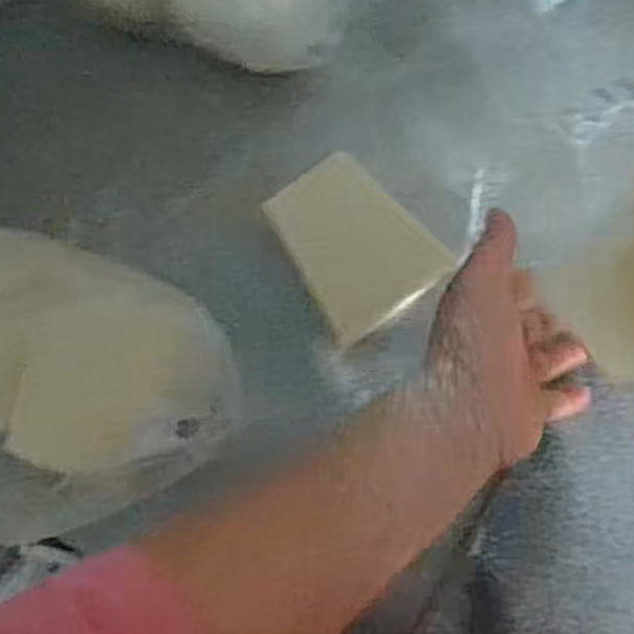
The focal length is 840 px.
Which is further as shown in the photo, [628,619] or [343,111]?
[343,111]

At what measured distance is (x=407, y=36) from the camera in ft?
1.95

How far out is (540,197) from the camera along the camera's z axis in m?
0.55

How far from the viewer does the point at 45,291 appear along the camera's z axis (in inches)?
19.50

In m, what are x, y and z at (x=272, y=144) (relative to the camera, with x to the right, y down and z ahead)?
(-0.030, -0.122, 0.594)

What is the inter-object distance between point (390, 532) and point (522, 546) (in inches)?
6.94

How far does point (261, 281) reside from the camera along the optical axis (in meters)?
0.60

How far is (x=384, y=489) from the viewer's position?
13.92 inches

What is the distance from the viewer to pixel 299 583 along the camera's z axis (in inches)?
13.34

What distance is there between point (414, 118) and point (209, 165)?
148 millimetres

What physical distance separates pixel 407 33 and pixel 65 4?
237 mm

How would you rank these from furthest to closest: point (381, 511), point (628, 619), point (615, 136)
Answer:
point (615, 136) → point (628, 619) → point (381, 511)

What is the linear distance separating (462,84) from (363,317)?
0.621 ft

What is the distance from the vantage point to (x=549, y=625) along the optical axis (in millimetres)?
487

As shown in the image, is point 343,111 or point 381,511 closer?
point 381,511

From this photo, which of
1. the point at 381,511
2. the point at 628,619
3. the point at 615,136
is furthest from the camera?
the point at 615,136

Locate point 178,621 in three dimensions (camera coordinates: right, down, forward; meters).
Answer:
(-0.050, 0.111, 0.315)

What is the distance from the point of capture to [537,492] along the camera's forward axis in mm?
502

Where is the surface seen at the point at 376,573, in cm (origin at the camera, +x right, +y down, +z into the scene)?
(2.5, 10.6, 35.0)

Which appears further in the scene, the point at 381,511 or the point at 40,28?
the point at 40,28

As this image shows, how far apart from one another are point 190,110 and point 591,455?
13.86 inches

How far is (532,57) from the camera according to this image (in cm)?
58.4

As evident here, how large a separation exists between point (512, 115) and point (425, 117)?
0.06 meters
